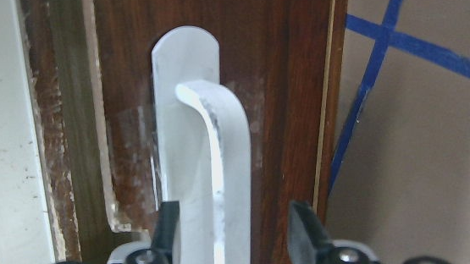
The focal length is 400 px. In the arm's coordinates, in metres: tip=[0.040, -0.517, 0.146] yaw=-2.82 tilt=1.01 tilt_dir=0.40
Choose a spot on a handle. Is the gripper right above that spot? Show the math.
Handle: at (192, 182)
Where the gripper would land: (439, 148)
Gap right in the image: about -0.040 m
Gap up in the image: about -0.001 m
Image right, in the arm's axes = (cos(yaw), sin(yaw)) = (cos(-2.82), sin(-2.82)) = (-0.949, -0.316)
Image up, in the arm's axes = (-sin(yaw), cos(yaw)) = (0.316, -0.949)
Move = gap right * image right + gap up * image up = -0.040 * (-0.949, -0.316) + (-0.001) * (0.316, -0.949) = (0.038, 0.014) m
Goal = tip + move = (0.040, -0.517) + (0.038, 0.014) = (0.078, -0.503) m
Distance to move = sqrt(0.038^2 + 0.014^2) = 0.040 m
Lined up (within 0.02 m)? 0.040 >= 0.02, so no
